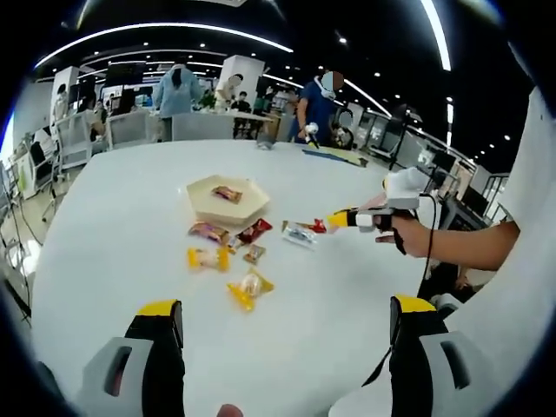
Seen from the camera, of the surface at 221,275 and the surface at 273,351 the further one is the surface at 221,275.
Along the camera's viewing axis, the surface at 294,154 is 1074 mm out.
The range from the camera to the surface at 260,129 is 4177 mm.
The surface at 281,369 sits 175 mm from the camera.
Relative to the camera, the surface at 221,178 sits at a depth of 513 mm.
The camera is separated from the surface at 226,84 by 3071 mm.
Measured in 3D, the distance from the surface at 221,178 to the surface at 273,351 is 460 mm.
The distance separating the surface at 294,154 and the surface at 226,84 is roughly 3370 mm.
